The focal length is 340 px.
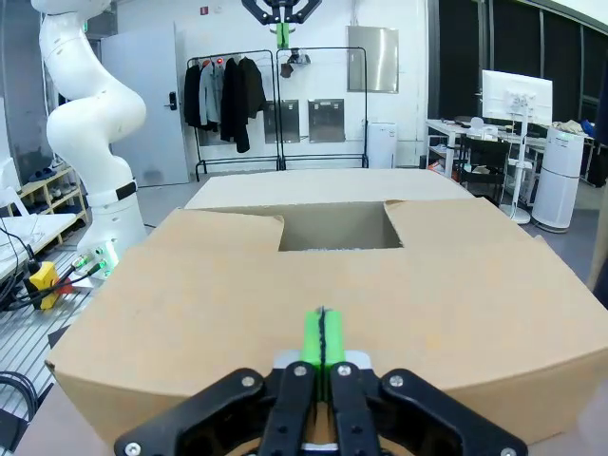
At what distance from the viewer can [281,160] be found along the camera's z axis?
3.929 meters

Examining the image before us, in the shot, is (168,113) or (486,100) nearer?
(486,100)

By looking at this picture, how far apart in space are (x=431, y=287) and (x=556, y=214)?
3.005m

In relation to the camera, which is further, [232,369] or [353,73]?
[353,73]

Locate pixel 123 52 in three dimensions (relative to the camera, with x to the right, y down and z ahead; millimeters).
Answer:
(-2109, -2148, 3139)

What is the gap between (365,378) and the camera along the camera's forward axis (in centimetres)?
10.6

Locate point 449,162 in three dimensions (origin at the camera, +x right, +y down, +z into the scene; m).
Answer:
(1.218, -0.626, 2.637)

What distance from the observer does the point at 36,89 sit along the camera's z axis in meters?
2.346

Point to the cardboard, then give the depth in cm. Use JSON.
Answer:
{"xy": [323, 275], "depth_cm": 21.2}

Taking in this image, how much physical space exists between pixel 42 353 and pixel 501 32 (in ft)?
17.057

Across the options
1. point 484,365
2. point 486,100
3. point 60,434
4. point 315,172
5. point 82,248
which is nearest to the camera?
point 484,365

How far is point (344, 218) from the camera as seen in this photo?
0.370 metres

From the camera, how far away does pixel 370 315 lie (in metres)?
0.176

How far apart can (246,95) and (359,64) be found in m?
1.336

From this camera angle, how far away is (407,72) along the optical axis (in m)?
3.609

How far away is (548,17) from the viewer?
319.2 centimetres

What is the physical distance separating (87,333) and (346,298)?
15.4 centimetres

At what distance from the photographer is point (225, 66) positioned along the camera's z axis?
10.981 feet
